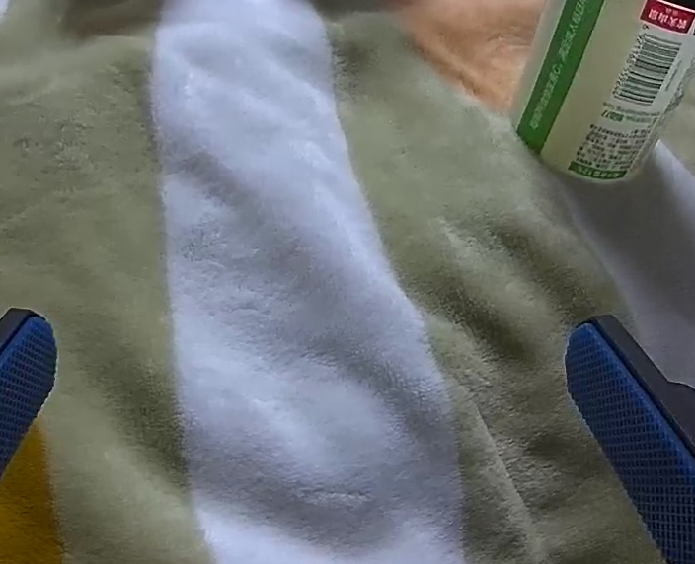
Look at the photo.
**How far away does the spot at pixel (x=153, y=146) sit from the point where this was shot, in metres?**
approximately 0.178 meters

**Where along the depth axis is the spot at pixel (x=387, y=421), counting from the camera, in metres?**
approximately 0.152 meters

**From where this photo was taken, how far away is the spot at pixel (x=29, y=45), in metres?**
approximately 0.196 meters

